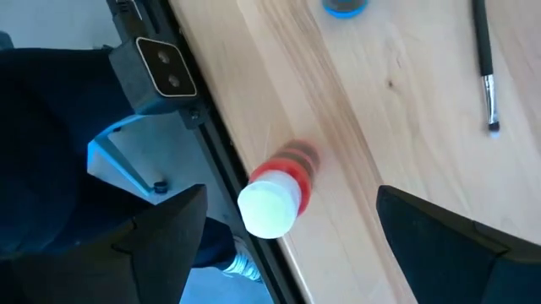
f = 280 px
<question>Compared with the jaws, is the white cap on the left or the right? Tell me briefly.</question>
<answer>Left, judging by the image.</answer>
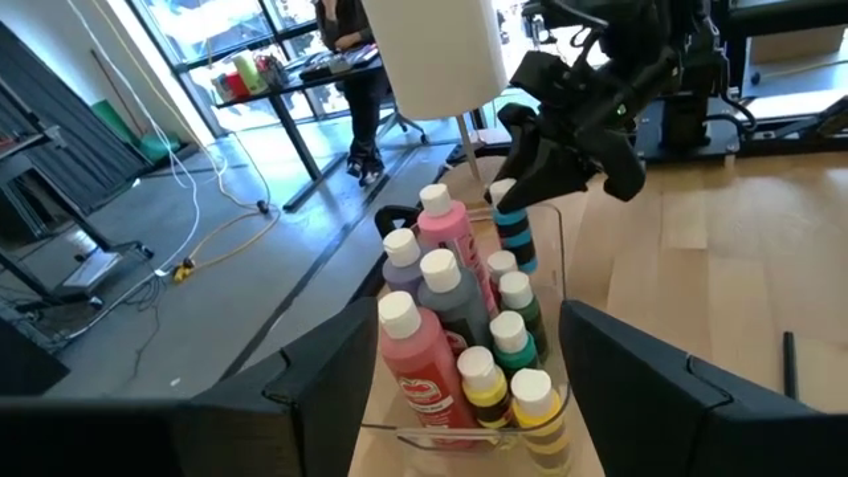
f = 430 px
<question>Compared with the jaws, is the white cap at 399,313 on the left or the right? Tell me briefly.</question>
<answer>Left, judging by the image.</answer>
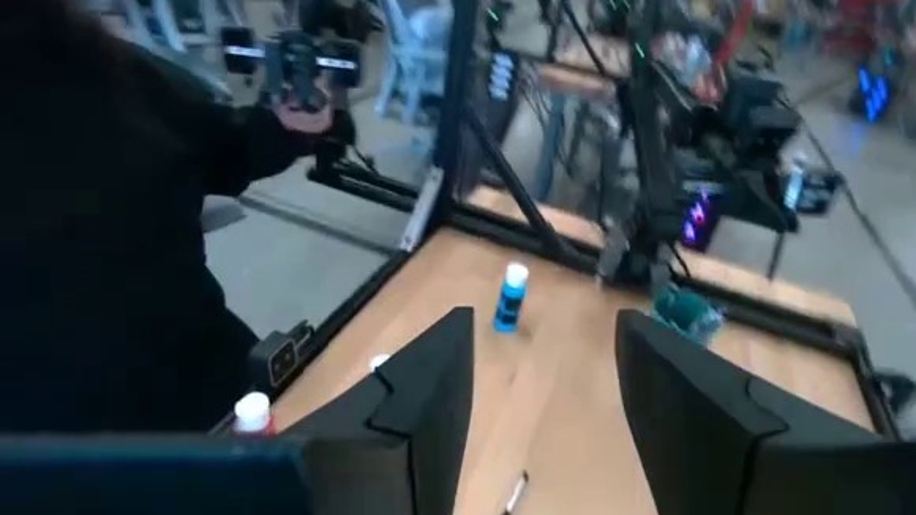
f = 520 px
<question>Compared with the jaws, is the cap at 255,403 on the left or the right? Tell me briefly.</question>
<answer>Left, judging by the image.</answer>
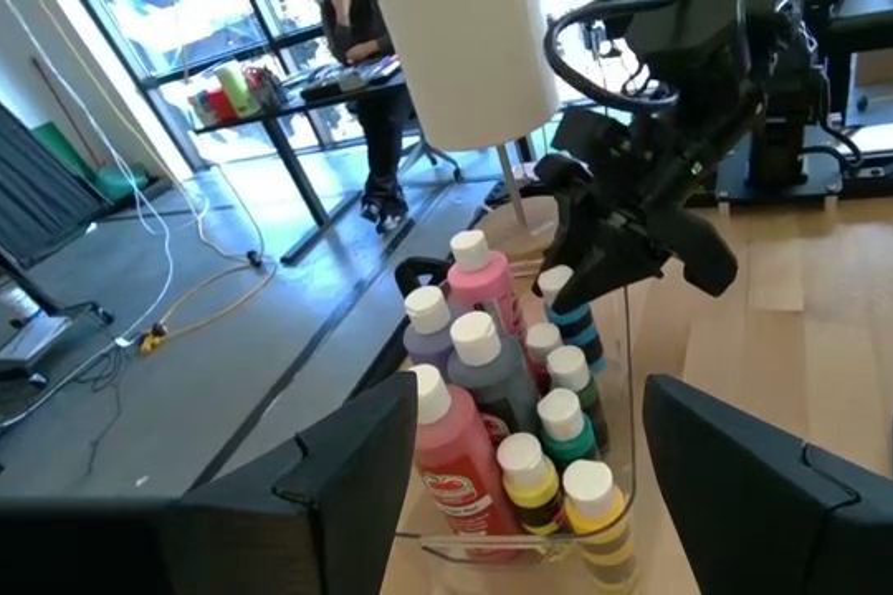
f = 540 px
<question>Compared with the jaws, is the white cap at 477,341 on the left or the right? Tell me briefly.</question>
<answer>Left, judging by the image.</answer>
